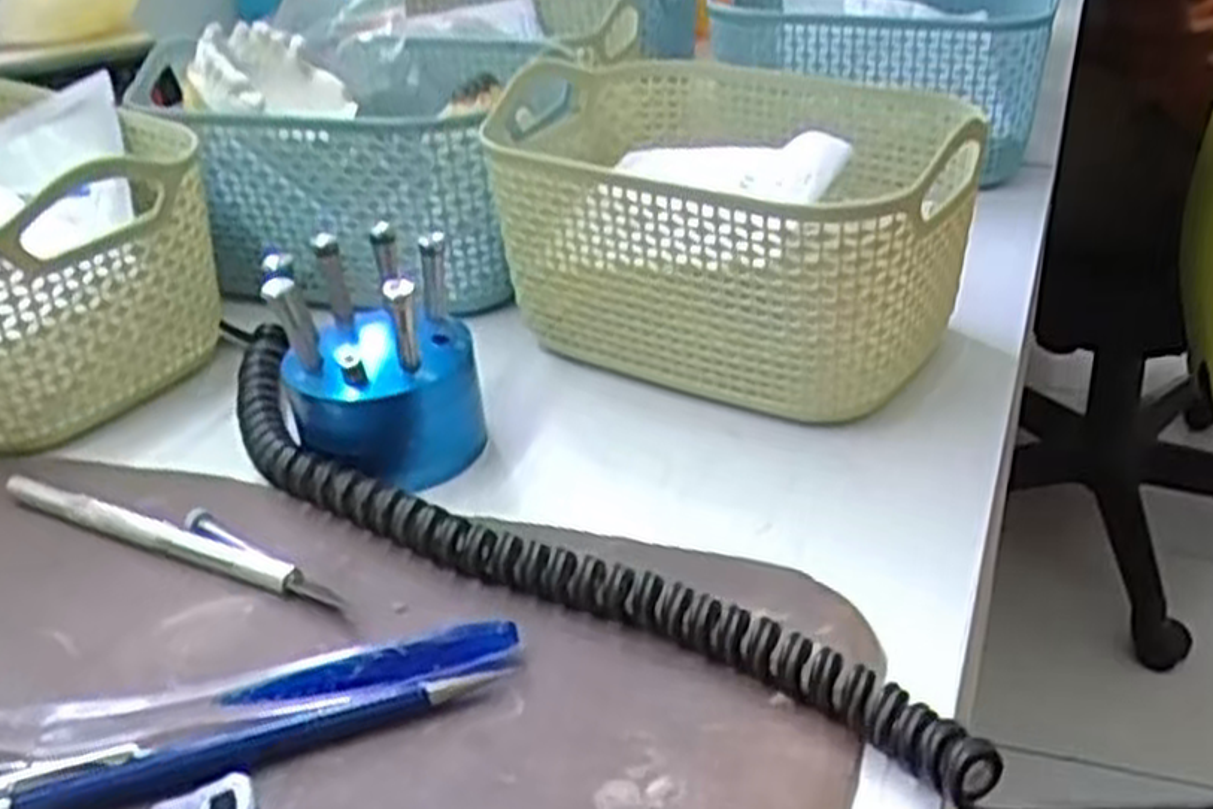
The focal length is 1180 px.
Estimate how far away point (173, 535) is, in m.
0.34
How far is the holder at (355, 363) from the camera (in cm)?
37.3
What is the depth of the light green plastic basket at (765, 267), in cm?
43.1
